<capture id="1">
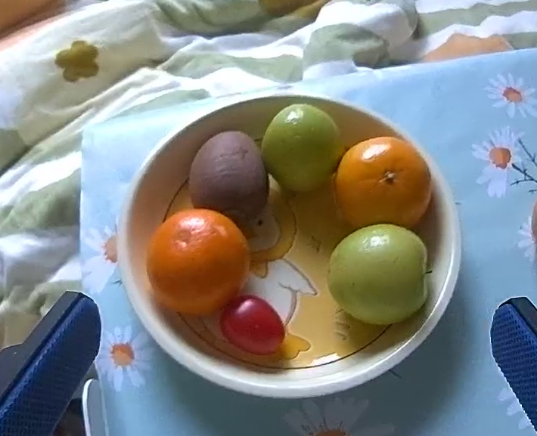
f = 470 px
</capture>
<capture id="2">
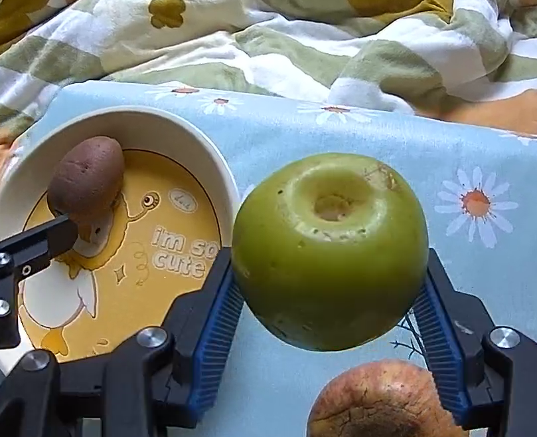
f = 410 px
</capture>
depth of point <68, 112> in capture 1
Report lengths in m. 0.607m.
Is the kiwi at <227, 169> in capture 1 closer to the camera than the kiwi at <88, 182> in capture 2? Nope.
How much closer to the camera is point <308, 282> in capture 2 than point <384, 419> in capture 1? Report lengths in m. 0.147m.
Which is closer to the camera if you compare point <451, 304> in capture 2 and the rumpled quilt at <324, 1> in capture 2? Point <451, 304> in capture 2.
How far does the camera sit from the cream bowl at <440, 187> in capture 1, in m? 0.270m.
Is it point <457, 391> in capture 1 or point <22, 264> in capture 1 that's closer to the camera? Point <457, 391> in capture 1.
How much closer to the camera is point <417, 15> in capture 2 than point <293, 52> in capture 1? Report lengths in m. 0.161m.
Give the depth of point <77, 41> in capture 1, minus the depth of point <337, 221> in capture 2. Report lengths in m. 0.520m.
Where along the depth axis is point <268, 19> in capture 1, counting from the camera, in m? 0.681m.
